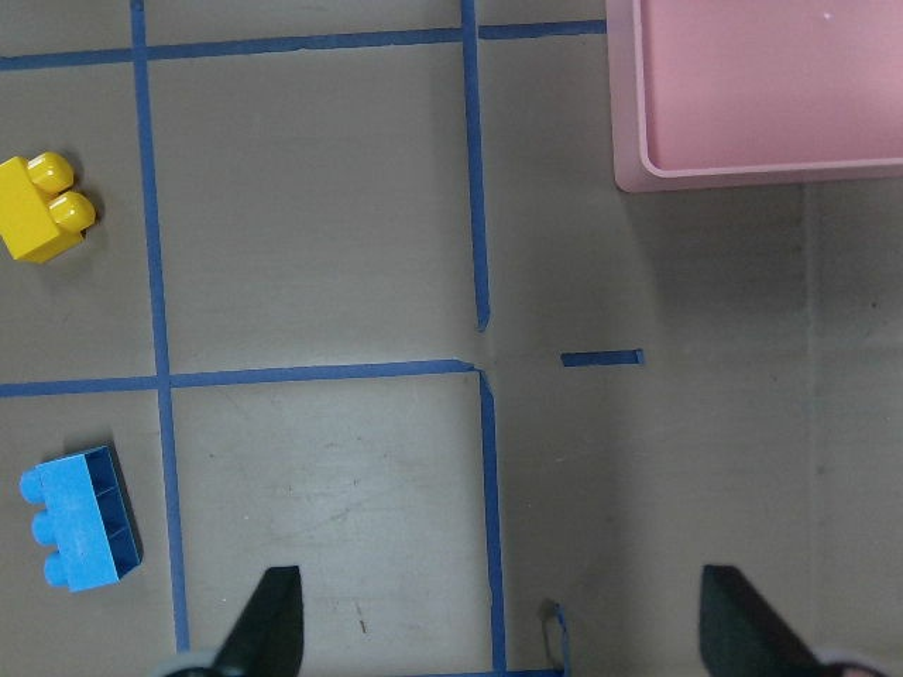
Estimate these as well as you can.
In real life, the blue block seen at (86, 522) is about 9 cm long.
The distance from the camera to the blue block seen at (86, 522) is 46 cm.
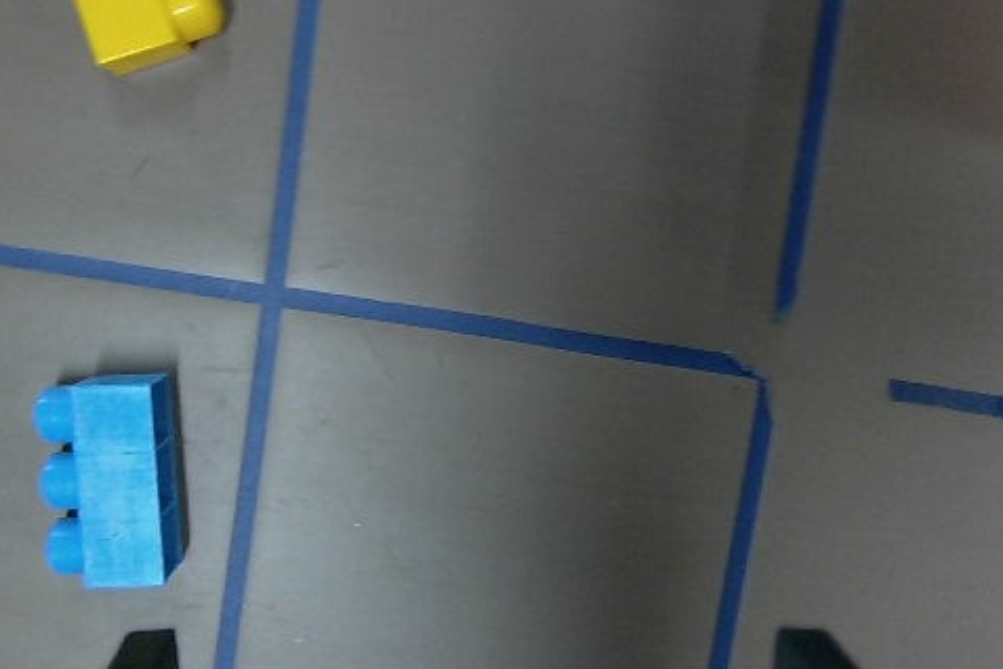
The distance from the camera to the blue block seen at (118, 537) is 45 cm.
